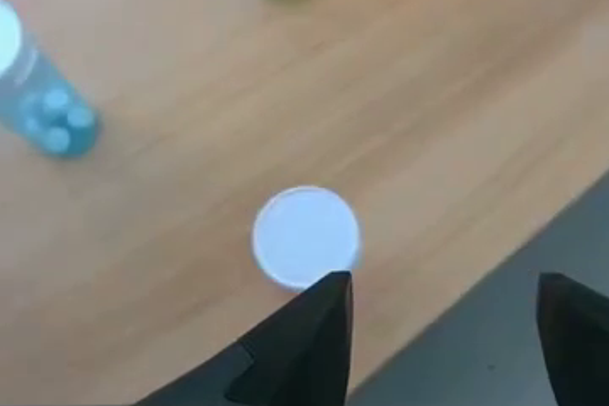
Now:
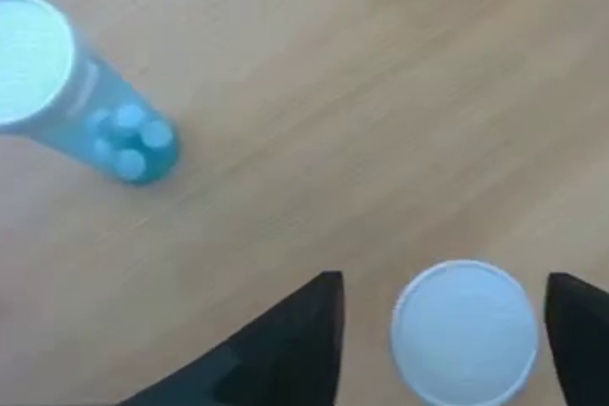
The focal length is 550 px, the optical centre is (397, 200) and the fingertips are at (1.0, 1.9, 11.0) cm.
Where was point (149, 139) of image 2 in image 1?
[74, 120]
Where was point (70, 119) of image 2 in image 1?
[14, 91]
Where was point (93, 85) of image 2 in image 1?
[32, 68]
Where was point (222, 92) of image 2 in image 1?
[137, 84]
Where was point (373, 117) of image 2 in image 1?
[263, 106]
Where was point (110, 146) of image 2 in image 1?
[40, 123]
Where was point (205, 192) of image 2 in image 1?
[120, 166]
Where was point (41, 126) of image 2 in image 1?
out of view
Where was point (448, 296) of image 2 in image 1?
[295, 214]
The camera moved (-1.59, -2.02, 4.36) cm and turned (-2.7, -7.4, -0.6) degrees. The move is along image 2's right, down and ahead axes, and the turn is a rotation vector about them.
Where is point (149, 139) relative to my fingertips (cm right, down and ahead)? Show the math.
In image 1: (74, 120)
Lens distortion: small
Corrected for the turn = (74, 120) rotated by (2.7, 7.4, 0.6) degrees = (162, 96)
Disparity in y = 96 - 139 = -43 px
Pixels from centre = 96 - 200 = -104 px
Depth = (focal length * move down - pixels from centre * move ahead) / disparity = (550 * (-2.02) - (-104) * 4.36) / (-43) = (-1111 - (-453.44)) / (-43) = -657.56 / (-43) = 15.3 cm
Right of the camera = (x - centre x) * depth / focal length = (149 - 397) * 15.3 / 550 = -6.9 cm
Down from the camera = (y - centre y) * depth / focal length = (139 - 200) * 15.3 / 550 = -1.7 cm
From the fingertips = (right, down, depth) - fingertips = (-6.9, -1.7, 15.3) - (1.0, 1.9, 11.0) = (-7.9, -3.6, 4.3) cm
Would the fingertips close on that exact spot? no
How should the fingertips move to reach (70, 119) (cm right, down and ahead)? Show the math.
In image 1: (14, 91)
Lens distortion: small
Corrected for the turn = (14, 91) rotated by (2.7, 7.4, 0.6) degrees = (109, 70)
Disparity in y = 70 - 119 = -49 px
Pixels from centre = 70 - 200 = -130 px
Depth = (focal length * move down - pixels from centre * move ahead) / disparity = (550 * (-2.02) - (-130) * 4.36) / (-49) = (-1111 - (-566.8)) / (-49) = -544.2 / (-49) = 11.1 cm
Right of the camera = (x - centre x) * depth / focal length = (70 - 397) * 11.1 / 550 = -6.6 cm
Down from the camera = (y - centre y) * depth / focal length = (119 - 200) * 11.1 / 550 = -1.6 cm
From the fingertips = (right, down, depth) - fingertips = (-6.6, -1.6, 11.1) - (1.0, 1.9, 11.0) = (-7.6, -3.5, 0.1) cm
Would the fingertips close on that exact spot? no
